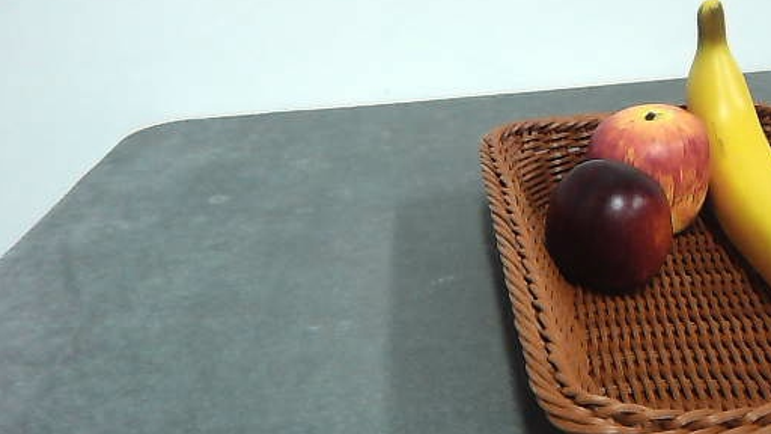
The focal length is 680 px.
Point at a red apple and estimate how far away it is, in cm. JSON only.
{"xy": [657, 154], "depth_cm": 36.3}
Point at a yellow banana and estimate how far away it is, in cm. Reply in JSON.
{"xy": [761, 189], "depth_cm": 35.5}
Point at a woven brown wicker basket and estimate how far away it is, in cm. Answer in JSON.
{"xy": [700, 394], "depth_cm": 29.1}
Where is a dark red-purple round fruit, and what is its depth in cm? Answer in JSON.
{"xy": [609, 223], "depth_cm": 32.8}
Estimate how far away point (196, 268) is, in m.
0.433
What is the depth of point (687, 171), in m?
0.367
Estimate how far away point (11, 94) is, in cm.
67.2
